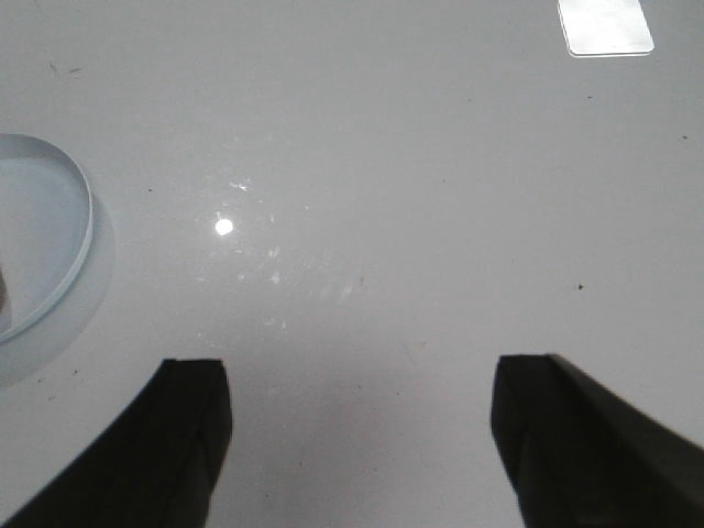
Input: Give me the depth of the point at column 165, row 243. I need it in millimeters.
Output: around 403 mm
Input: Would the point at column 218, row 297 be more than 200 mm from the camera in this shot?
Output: yes
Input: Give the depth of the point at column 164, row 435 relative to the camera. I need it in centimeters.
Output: around 8.7 cm
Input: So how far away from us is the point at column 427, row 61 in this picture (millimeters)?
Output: around 474 mm
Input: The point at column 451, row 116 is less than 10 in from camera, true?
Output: no
